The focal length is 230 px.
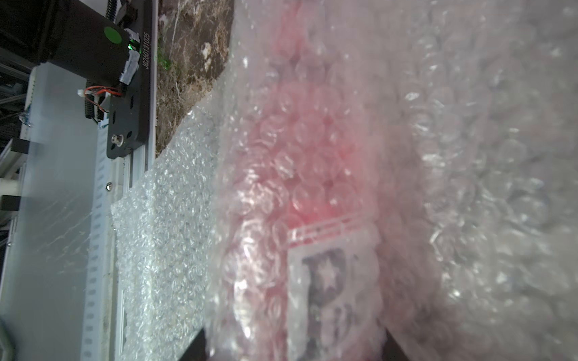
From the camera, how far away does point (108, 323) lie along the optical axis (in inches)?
8.36

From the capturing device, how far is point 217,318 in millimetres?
65

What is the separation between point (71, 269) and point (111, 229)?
0.348 ft

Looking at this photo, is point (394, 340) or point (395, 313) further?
point (395, 313)

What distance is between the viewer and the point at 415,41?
10.8 cm

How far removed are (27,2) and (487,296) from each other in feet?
1.172

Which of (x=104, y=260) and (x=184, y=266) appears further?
(x=104, y=260)

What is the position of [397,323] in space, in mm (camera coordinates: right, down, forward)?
(46, 56, 93)

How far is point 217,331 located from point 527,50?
0.142 meters

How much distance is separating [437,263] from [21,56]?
1.103ft

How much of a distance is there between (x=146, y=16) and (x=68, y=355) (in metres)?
0.368

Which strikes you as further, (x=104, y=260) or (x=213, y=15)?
(x=104, y=260)

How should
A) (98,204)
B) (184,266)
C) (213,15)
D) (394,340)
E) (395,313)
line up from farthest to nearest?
1. (98,204)
2. (213,15)
3. (184,266)
4. (395,313)
5. (394,340)

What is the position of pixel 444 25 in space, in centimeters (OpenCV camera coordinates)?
(6.9, -6.4, 10.3)

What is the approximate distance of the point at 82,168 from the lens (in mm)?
315

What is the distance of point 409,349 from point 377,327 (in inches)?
1.68

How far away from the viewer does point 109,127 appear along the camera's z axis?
26.1 centimetres

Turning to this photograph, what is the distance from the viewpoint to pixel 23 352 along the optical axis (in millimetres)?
330

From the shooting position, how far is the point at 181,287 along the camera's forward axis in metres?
0.170

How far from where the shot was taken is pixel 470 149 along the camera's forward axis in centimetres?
9.1

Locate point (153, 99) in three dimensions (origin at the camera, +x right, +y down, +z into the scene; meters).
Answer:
(-0.141, -0.079, 0.240)

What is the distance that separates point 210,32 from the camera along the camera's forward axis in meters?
0.204

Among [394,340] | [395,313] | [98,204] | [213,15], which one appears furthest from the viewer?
[98,204]
